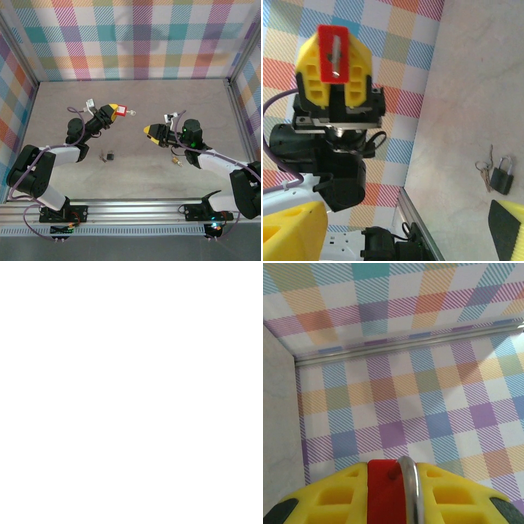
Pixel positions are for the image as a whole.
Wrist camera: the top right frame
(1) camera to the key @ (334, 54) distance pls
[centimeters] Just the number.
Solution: 14.7
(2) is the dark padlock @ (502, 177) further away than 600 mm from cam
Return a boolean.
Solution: False
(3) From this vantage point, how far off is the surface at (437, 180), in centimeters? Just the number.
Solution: 49.9
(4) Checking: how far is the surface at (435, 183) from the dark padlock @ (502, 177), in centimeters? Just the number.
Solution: 23.4
